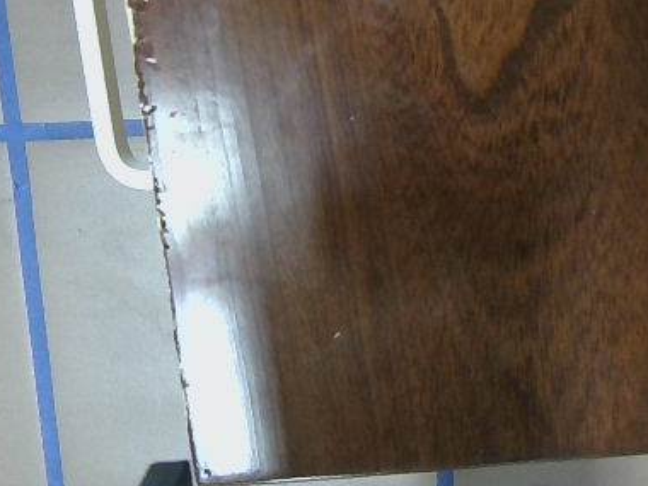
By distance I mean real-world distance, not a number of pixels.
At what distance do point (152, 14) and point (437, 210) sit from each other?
10.1cm

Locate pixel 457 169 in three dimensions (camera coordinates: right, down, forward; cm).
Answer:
(4.0, -2.2, 23.4)

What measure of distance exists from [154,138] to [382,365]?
0.326 feet

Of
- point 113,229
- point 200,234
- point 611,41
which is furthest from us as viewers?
point 113,229

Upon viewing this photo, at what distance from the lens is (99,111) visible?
0.295 m

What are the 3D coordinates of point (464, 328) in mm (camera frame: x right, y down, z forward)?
(44, 27, 247)

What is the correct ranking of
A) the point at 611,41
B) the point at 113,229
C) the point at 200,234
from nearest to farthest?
1. the point at 611,41
2. the point at 200,234
3. the point at 113,229

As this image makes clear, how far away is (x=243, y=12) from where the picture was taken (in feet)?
0.742

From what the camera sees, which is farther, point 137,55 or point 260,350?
point 260,350

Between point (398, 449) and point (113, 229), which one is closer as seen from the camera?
point (398, 449)

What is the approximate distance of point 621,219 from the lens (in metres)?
0.236

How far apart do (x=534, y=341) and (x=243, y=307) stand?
92mm

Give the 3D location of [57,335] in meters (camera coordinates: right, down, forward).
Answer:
(-0.159, 0.055, 0.487)

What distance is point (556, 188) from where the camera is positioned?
0.234m

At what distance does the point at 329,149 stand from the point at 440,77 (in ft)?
0.128

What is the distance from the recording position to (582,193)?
23.4 cm

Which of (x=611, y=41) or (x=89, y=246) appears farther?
(x=89, y=246)

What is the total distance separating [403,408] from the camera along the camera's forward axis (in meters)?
0.255

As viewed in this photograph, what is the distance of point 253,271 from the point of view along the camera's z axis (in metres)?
0.246

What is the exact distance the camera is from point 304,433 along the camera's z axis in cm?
25.9

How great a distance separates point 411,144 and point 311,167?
0.031 m

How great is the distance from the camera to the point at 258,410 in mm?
258

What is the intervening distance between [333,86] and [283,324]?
76 mm
